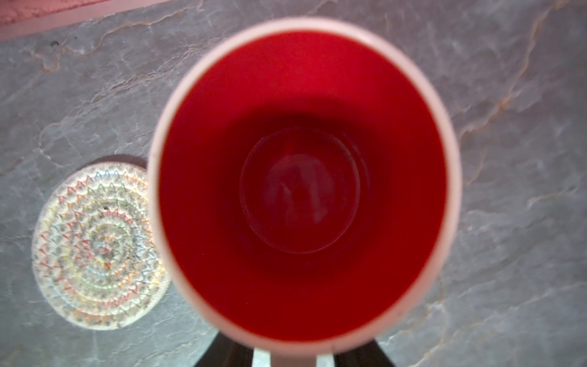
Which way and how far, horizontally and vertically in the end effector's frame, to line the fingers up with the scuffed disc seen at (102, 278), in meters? It's 0.127 meters left and 0.034 meters down.
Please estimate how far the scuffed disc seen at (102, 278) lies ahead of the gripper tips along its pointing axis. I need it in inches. The scuffed disc seen at (102, 278): 1.4 inches.
